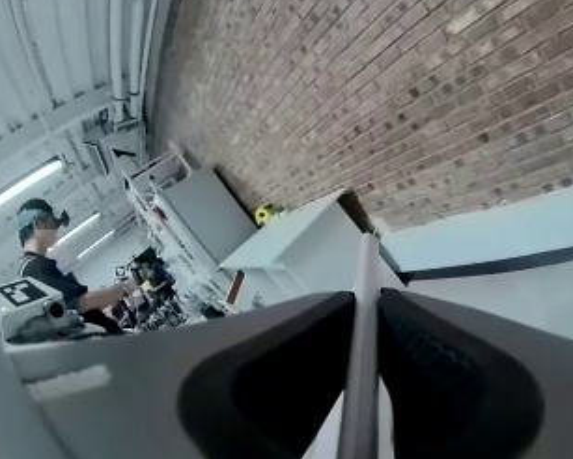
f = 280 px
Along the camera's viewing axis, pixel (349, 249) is 1.57 m out.
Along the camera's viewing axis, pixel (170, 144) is 3.27 m out.
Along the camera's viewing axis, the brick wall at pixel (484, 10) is 0.56 m out.
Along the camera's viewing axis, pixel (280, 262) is 1.40 m out.
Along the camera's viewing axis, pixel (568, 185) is 0.72 m out.
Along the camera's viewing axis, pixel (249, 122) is 1.91 m out.
